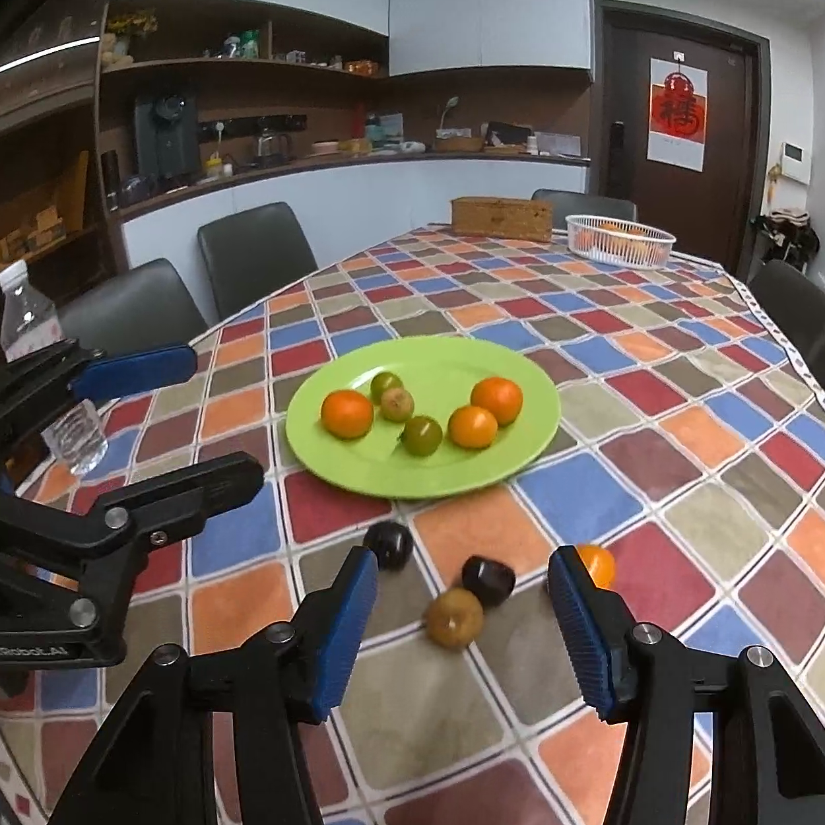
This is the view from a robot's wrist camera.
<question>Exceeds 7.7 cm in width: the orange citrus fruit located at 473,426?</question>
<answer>no</answer>
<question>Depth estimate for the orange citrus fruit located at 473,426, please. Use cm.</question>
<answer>28.0</answer>
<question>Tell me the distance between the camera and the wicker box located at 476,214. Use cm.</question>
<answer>90.1</answer>
